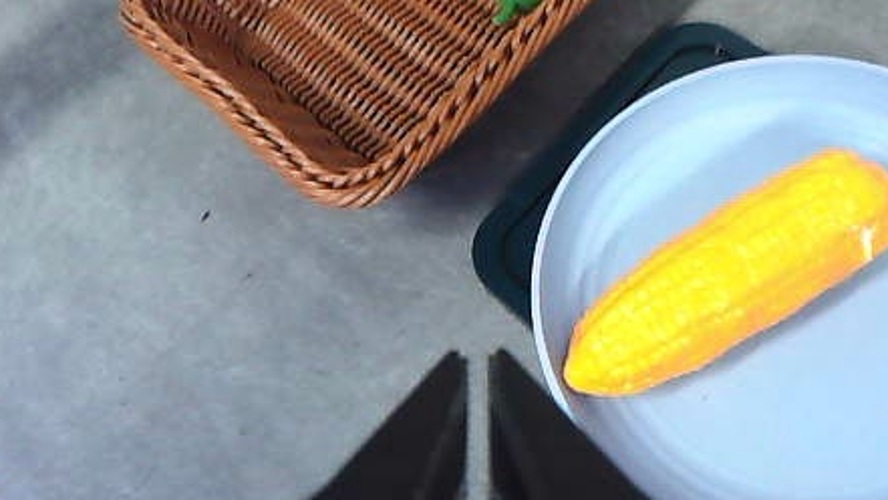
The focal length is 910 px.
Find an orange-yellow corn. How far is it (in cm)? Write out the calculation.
Position in the image: (782, 242)
Opposite edges: (694, 226), (761, 329)
Size in pixels = √((761 − 694)² + (329 − 226)²) = 123 px
Physical size ≈ 4.3 cm
Distance = focal length × physical size / size in pixels = 910 × 4.3 / 123 = 31.8 cm
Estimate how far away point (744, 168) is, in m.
0.39
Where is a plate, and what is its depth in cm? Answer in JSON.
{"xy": [880, 434], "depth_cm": 32.5}
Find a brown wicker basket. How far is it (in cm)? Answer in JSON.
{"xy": [343, 41], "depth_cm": 45.8}
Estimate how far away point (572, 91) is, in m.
0.43
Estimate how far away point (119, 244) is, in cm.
44.8
